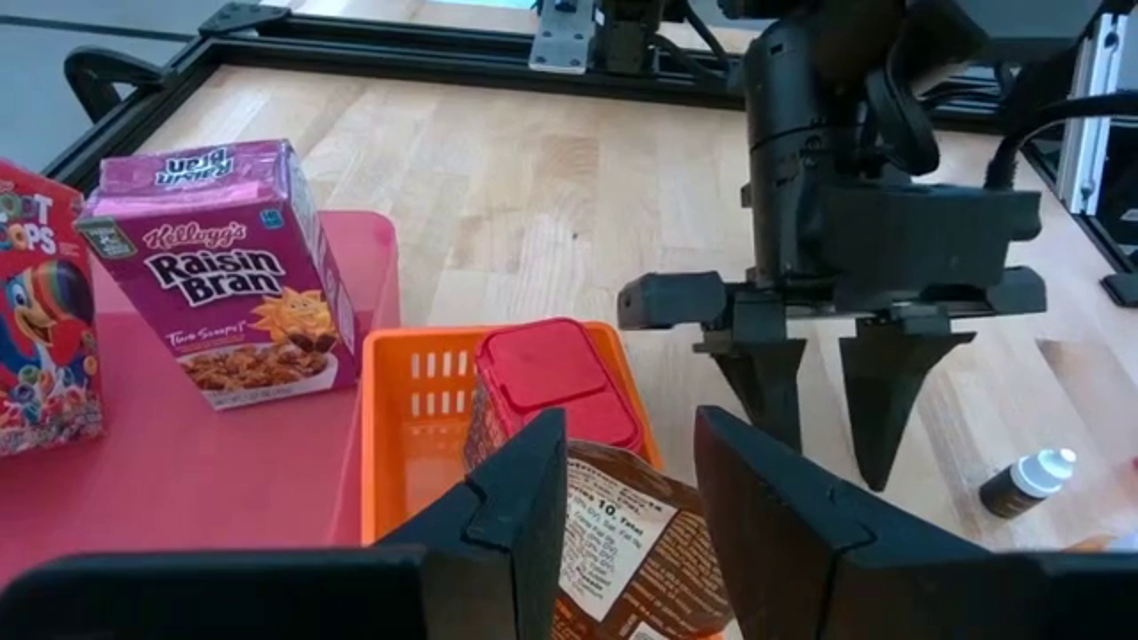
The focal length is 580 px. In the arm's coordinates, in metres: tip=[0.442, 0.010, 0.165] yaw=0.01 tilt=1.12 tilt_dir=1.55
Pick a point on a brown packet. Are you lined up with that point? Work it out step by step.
Brown packet: pixel (642, 592)
Spot straight below the gripper: (585, 609)
Error right in the picture ≈ 0.017 m
Error up in the picture ≈ 0.001 m
Picture right, in the arm's axes = (cos(yaw), sin(yaw)) = (cos(0.01), sin(0.01)) = (1.000, 0.010)
Picture up, in the arm's axes = (-sin(yaw), cos(yaw)) = (-0.010, 1.000)
Move = error right × picture right + error up × picture up = 0.017 × (1.000, 0.010) + 0.001 × (-0.010, 1.000) = (0.017, 0.001) m
New position = tip + move = (0.442, 0.010) + (0.017, 0.001) = (0.459, 0.011) m
Length of the move = √(0.017² + 0.001²) = 0.017 m
Lined up (within 0.02 m)? 0.017 < 0.02, so yes
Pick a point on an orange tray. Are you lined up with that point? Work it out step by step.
Orange tray: pixel (416, 381)
Spot straight below the gripper: (585, 609)
Error right in the picture ≈ -0.076 m
Error up in the picture ≈ 0.106 m
Picture right, in the arm's axes = (cos(yaw), sin(yaw)) = (cos(0.01), sin(0.01)) = (1.000, 0.010)
Picture up, in the arm's axes = (-sin(yaw), cos(yaw)) = (-0.010, 1.000)
Move = error right × picture right + error up × picture up = -0.076 × (1.000, 0.010) + 0.106 × (-0.010, 1.000) = (-0.077, 0.105) m
New position = tip + move = (0.442, 0.010) + (-0.077, 0.105) = (0.365, 0.115) m
Length of the move = √((-0.077)² + 0.105²) = 0.130 m
Lined up (within 0.02 m)? 0.130 ≥ 0.02, so no
